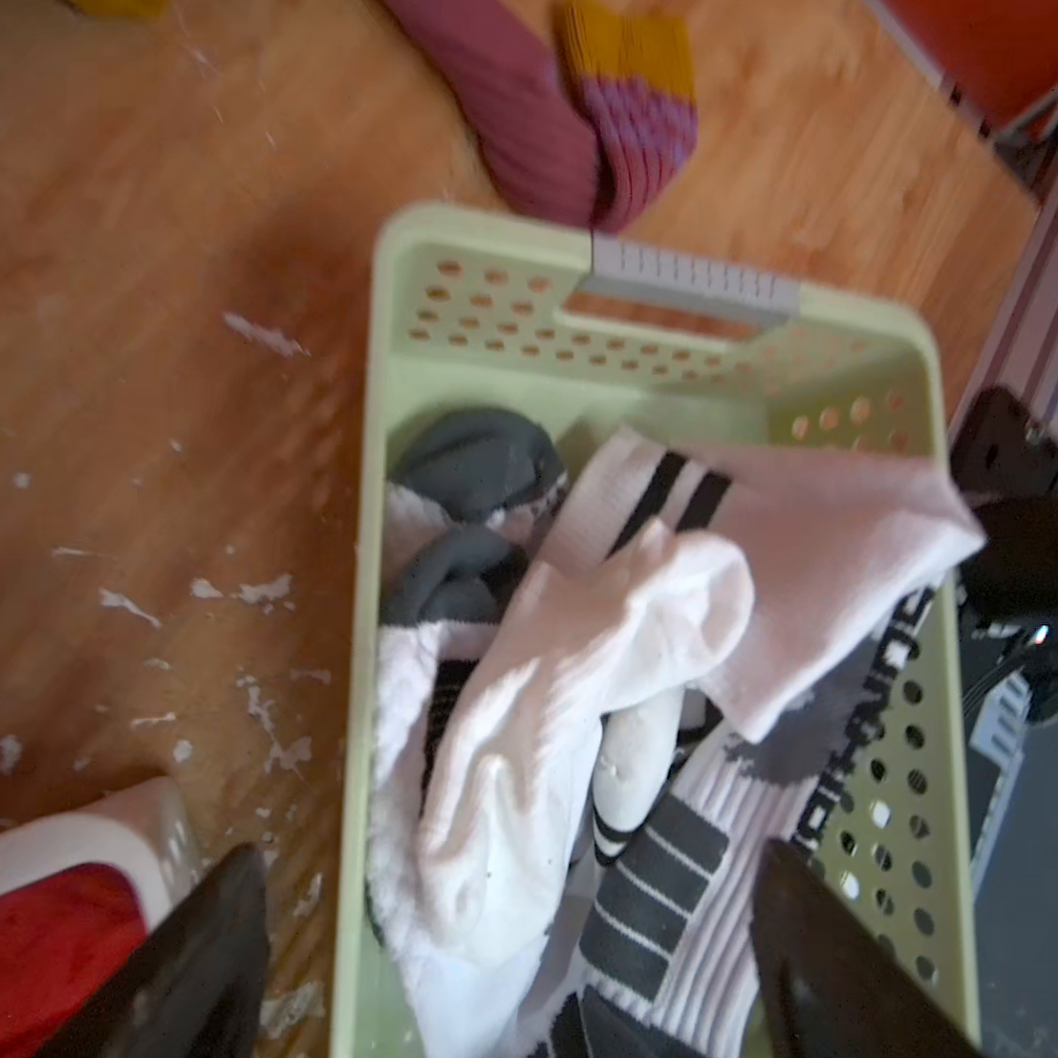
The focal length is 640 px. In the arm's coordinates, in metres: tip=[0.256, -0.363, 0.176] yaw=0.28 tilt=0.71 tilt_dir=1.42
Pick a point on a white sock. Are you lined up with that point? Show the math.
White sock: at (613, 636)
Going straight down, the gripper lands at: (404, 761)
Offset right in the picture ≈ 0.057 m
Offset up in the picture ≈ 0.031 m
Picture right, in the arm's axes = (cos(yaw), sin(yaw)) = (cos(0.28), sin(0.28)) = (0.961, 0.276)
Picture up, in the arm's axes = (-sin(yaw), cos(yaw)) = (-0.276, 0.961)
Move = offset right × picture right + offset up × picture up = 0.057 × (0.961, 0.276) + 0.031 × (-0.276, 0.961) = (0.046, 0.046) m
New position = tip + move = (0.256, -0.363) + (0.046, 0.046) = (0.302, -0.317) m
Distance to move = √(0.046² + 0.046²) = 0.065 m
Lined up (within 0.02 m)? 0.065 ≥ 0.02, so no
